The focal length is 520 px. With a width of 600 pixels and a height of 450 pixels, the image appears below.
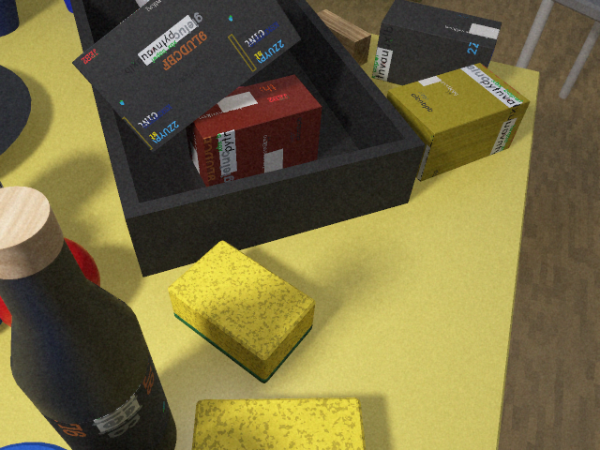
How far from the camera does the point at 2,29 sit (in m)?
0.675

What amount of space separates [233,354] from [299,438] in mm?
85

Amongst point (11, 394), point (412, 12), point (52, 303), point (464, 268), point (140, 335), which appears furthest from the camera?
point (412, 12)

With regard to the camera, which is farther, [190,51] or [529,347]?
[529,347]

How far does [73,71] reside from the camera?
638 millimetres

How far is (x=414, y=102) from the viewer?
52.2 centimetres

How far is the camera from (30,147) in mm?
546

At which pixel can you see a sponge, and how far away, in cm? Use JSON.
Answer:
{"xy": [243, 309], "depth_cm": 38.4}

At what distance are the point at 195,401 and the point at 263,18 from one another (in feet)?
1.024

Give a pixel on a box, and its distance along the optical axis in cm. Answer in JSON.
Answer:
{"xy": [183, 59], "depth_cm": 44.3}

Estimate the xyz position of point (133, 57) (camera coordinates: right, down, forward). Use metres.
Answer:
(-0.137, -0.138, 0.433)

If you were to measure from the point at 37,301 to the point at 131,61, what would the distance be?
0.947ft

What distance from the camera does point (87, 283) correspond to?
0.744 ft

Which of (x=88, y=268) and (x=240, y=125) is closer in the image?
(x=88, y=268)

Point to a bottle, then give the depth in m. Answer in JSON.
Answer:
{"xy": [75, 338], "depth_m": 0.222}

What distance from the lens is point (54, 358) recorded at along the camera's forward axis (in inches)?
8.75

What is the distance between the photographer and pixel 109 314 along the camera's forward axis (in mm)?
237

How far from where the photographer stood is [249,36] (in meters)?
0.446

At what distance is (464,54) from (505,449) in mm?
730

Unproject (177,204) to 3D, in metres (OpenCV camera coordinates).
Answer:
(-0.094, -0.015, 0.402)
